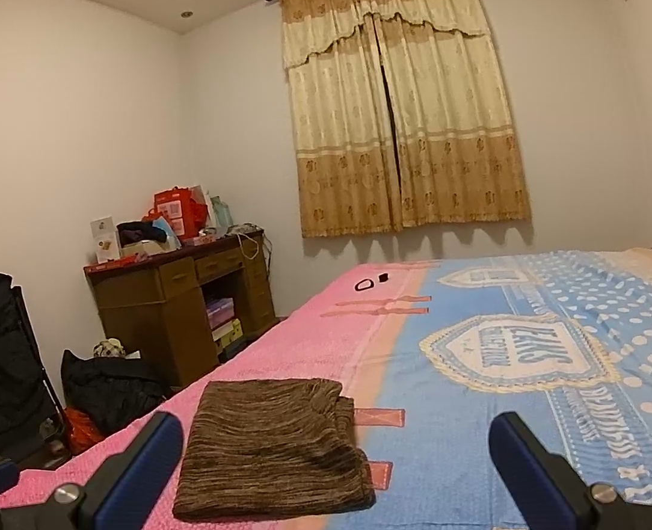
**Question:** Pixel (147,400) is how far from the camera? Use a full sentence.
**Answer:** The distance between the lens and pixel (147,400) is 1489 mm.

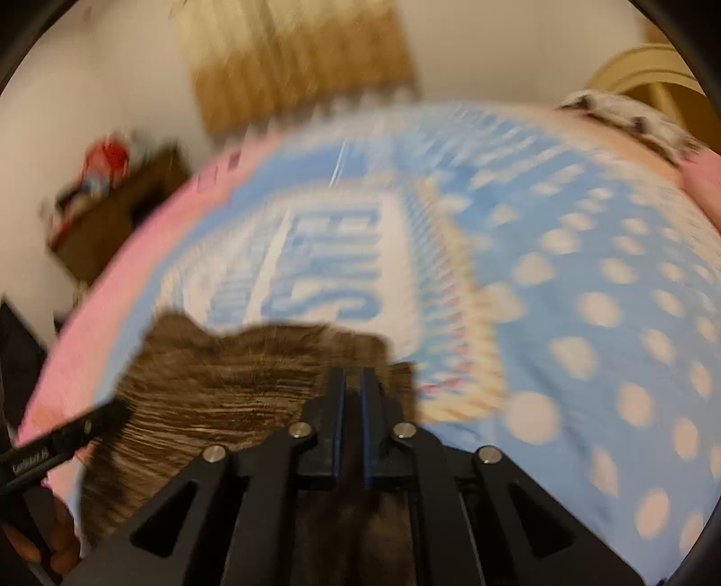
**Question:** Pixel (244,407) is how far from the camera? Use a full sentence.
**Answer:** The distance between the lens and pixel (244,407) is 119 mm.

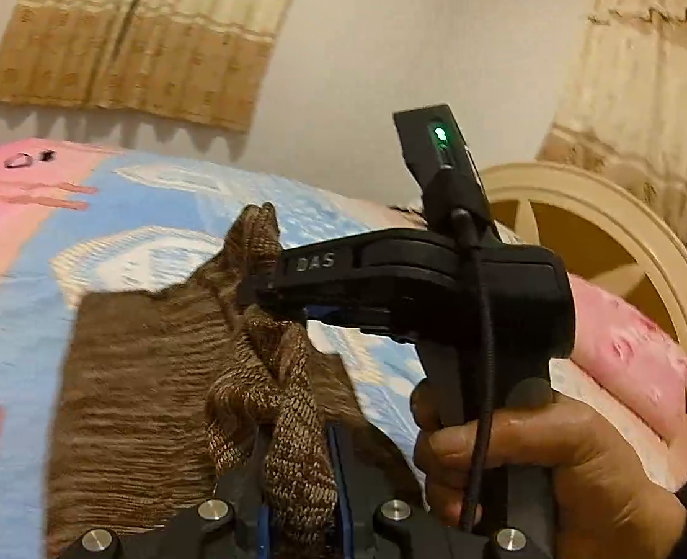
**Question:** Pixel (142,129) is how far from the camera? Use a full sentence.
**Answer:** The distance between the lens and pixel (142,129) is 1644 mm.

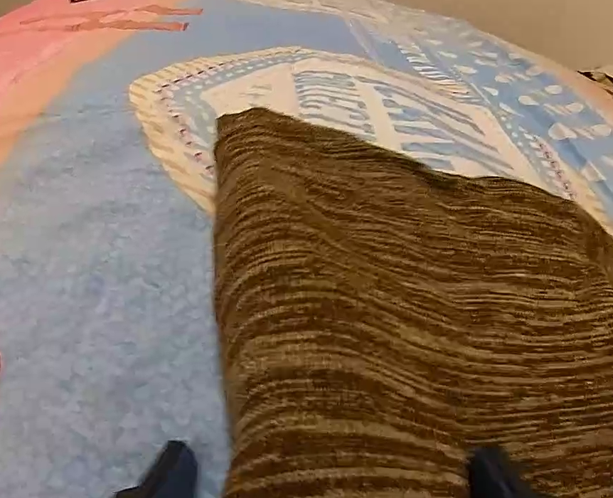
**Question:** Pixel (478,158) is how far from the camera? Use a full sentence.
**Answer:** The distance between the lens and pixel (478,158) is 287 mm.

